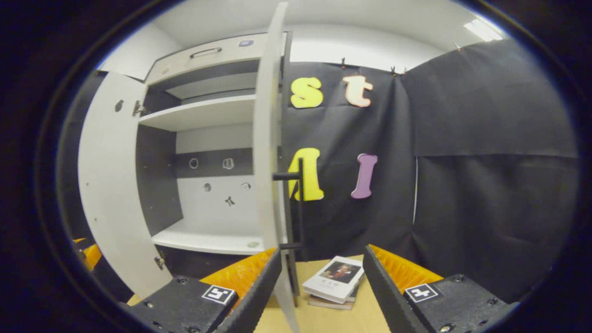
The picture puts the surface at (x=251, y=192) at a depth of 66.9 cm.
Of the surface at (x=202, y=262) and the surface at (x=371, y=111), the camera is closer to the surface at (x=202, y=262).
The surface at (x=212, y=130) appears at a camera distance of 64.2 cm.
The surface at (x=262, y=188) is at a depth of 15.5 cm.
The surface at (x=439, y=146) lies at roughly 68.7 cm from the camera.
The distance from the surface at (x=371, y=111) to the surface at (x=212, y=130) is 84.3 cm.
The distance from the camera to the surface at (x=289, y=127) comes out to 96.0 cm.
